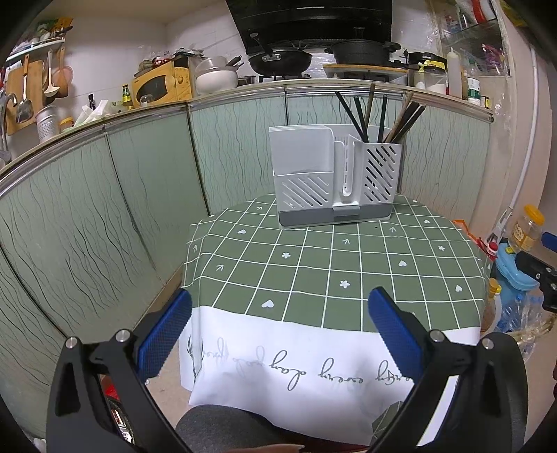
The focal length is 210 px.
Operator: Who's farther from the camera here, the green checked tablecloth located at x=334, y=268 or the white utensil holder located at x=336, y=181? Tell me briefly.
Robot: The white utensil holder is the farther one.
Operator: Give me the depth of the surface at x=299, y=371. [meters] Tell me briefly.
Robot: Estimated at 0.187 metres.
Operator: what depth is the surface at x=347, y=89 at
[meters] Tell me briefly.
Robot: 0.614 metres, roughly.
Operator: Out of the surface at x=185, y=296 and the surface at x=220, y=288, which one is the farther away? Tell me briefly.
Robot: The surface at x=220, y=288, by depth.
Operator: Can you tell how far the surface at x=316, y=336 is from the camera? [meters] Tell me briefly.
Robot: Looks like 0.223 metres.
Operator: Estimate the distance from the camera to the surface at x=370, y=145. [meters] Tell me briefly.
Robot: It's 0.319 metres away.
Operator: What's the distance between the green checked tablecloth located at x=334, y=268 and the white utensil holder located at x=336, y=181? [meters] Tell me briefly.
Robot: Straight line: 0.155 metres.
